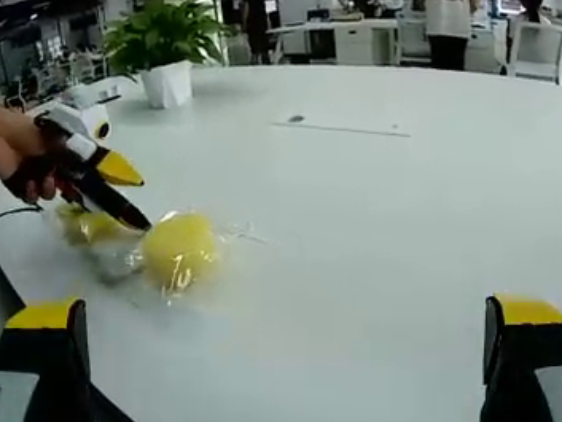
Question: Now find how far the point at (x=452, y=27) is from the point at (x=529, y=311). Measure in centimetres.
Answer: 274.9 centimeters

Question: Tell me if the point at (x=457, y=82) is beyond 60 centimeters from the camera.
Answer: yes

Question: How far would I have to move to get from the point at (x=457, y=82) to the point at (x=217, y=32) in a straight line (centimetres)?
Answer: 76.5 centimeters

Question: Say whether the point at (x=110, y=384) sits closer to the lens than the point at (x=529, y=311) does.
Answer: no

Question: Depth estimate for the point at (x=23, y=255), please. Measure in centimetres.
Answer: 37.5 centimeters

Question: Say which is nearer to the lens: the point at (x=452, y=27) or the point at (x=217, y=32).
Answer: the point at (x=217, y=32)

